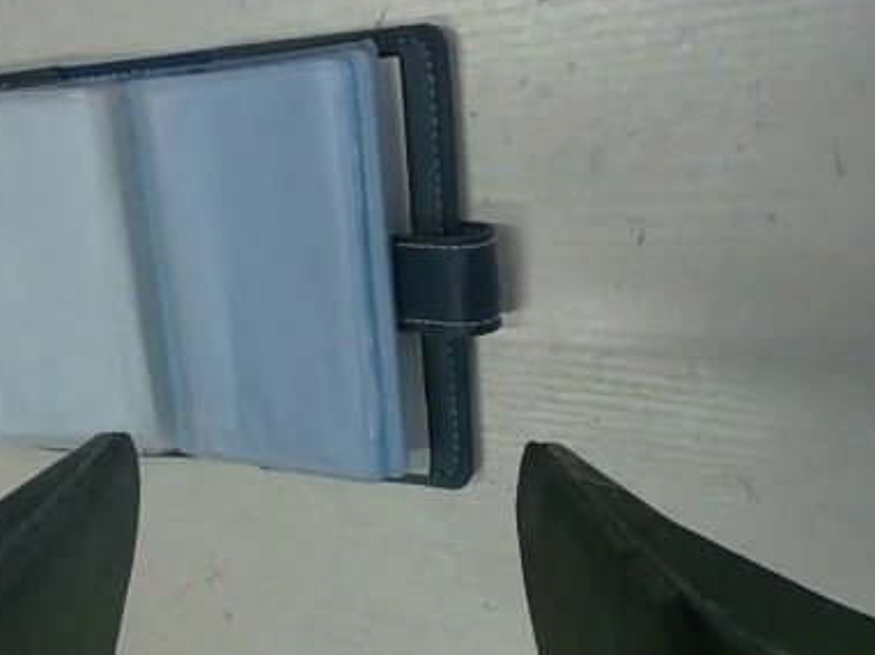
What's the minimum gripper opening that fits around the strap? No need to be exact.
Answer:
Around 2 centimeters across.
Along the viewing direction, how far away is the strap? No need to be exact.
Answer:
Close to 21 centimeters.
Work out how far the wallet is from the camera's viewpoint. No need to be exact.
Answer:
Roughly 24 centimeters.
